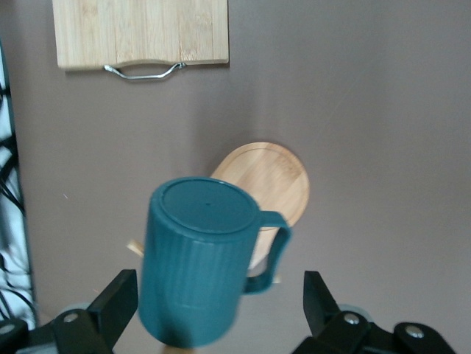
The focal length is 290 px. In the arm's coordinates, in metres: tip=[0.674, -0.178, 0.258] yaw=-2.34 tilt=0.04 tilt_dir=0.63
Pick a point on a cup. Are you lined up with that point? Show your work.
Cup: pixel (200, 258)
Where the gripper would land: (221, 279)
Offset right in the image ≈ -0.012 m
Offset up in the image ≈ 0.016 m
Image right, in the arm's axes = (cos(yaw), sin(yaw)) = (cos(-2.34), sin(-2.34)) = (-0.696, -0.718)
Image up, in the arm's axes = (-sin(yaw), cos(yaw)) = (0.718, -0.696)
Move = offset right · image right + offset up · image up = -0.012 · (-0.696, -0.718) + 0.016 · (0.718, -0.696) = (0.020, -0.003) m
Target = tip + move = (0.674, -0.178) + (0.020, -0.003) = (0.694, -0.181) m
Distance to move = √(0.020² + (-0.003)²) = 0.02022 m
Lined up (within 0.02 m)? 0.02022 ≥ 0.02, so no
